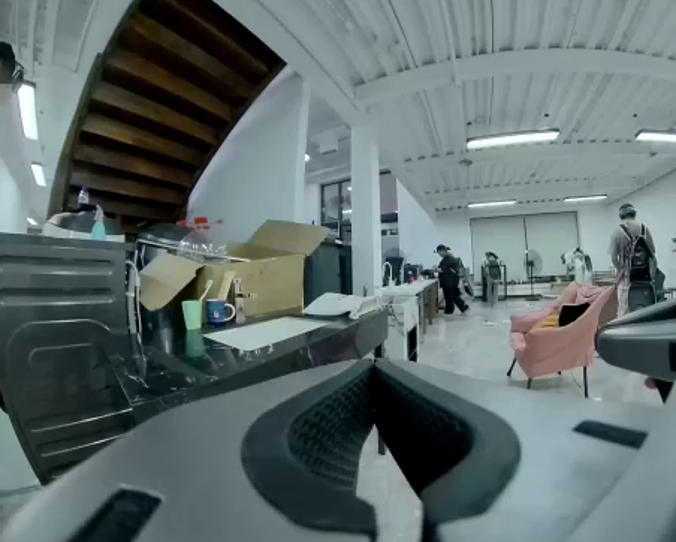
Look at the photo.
Q: Which object lies further away from the lens, the surface at (537, 346) or the surface at (525, 114)? Answer in a sentence.
A: That would be the surface at (525, 114).
Q: How far would I have to move to get from the surface at (189, 381) to the surface at (554, 363) in a straight line in feet? Tell me briefly.
A: 6.7 ft
Q: Need to know how much deeper the surface at (220, 162) is than the surface at (189, 381). I need it in feet. Tell me briefly.
A: By about 5.8 ft.
Q: checking depth order, the surface at (554, 363) or the surface at (501, 138) nearer the camera? Tell me briefly.
A: The surface at (554, 363).
